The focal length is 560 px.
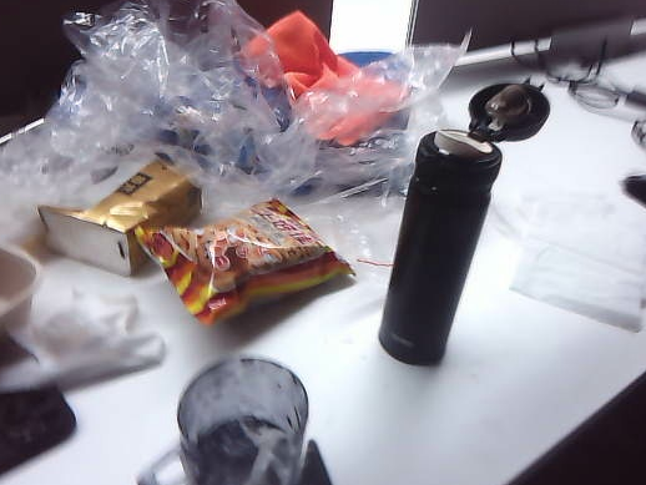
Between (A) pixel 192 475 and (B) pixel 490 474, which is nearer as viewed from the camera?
(A) pixel 192 475

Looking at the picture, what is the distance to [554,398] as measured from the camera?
19.35 inches

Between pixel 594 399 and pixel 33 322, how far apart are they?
0.489 m

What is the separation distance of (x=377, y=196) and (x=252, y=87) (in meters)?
0.214

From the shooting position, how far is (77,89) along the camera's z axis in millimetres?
588

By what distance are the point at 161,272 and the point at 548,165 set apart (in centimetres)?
60.2

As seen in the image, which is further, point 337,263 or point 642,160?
point 642,160

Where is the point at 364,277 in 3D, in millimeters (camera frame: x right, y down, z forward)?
(45, 37, 604)

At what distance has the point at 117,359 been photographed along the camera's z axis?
472 mm

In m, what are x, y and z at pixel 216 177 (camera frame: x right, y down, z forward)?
(-0.117, -0.071, 0.627)

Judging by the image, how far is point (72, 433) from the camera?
429 mm

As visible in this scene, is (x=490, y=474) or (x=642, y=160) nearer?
(x=490, y=474)

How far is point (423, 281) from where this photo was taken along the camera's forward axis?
458 mm

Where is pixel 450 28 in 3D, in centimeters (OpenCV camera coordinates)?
(25.5, -42.9, 111.9)

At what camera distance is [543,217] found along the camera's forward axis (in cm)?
72.1

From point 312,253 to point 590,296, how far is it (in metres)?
0.308

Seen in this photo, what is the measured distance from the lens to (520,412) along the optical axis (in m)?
0.477

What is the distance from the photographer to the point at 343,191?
726mm

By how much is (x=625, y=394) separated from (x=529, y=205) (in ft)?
1.001

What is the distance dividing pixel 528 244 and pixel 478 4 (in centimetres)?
66.6

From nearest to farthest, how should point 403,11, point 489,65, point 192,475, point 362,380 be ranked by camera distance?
point 192,475
point 362,380
point 489,65
point 403,11

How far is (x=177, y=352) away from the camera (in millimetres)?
501

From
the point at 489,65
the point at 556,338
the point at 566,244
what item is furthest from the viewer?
the point at 489,65
